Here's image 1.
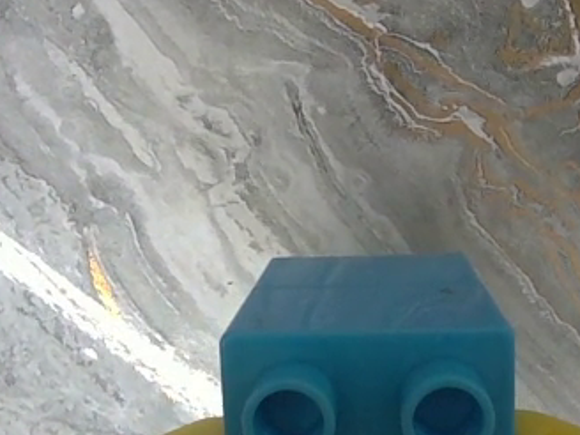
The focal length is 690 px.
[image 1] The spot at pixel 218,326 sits 6.1 inches from the camera.
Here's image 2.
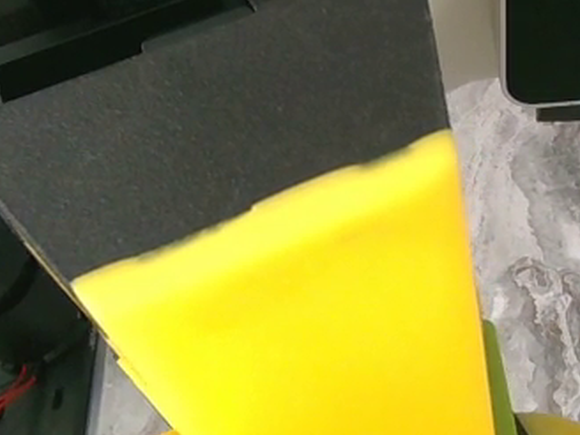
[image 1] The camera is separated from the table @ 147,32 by 5.7 inches.
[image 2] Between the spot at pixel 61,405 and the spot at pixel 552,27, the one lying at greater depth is the spot at pixel 61,405.
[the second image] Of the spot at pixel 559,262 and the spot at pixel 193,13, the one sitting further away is the spot at pixel 559,262.
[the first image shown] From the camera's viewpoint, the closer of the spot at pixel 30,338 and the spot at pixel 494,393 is the spot at pixel 494,393.
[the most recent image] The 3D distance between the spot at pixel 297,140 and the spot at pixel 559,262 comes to 15.0 inches.
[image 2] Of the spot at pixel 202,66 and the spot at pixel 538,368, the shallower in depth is the spot at pixel 202,66.
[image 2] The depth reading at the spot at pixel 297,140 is 2.5 inches.
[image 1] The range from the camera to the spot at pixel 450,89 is 5.6 inches.
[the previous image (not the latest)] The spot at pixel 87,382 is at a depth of 6.3 inches.
